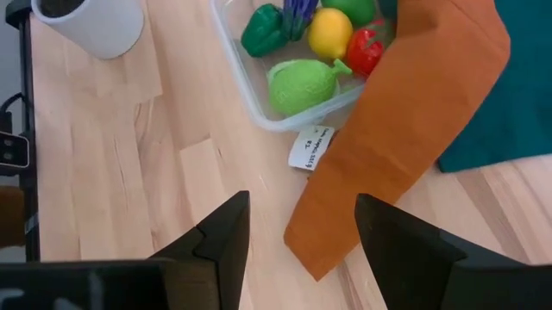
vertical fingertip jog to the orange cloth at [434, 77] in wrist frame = Up: 4 centimeters.
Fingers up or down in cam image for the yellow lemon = Up.
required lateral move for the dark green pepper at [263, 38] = Left.
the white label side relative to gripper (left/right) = Right.
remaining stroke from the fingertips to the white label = 17 centimeters.
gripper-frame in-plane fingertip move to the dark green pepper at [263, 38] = Left: 2 centimeters and up: 7 centimeters.
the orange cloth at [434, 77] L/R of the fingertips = Right.
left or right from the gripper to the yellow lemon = Right.
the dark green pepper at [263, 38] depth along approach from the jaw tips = 21 centimeters.
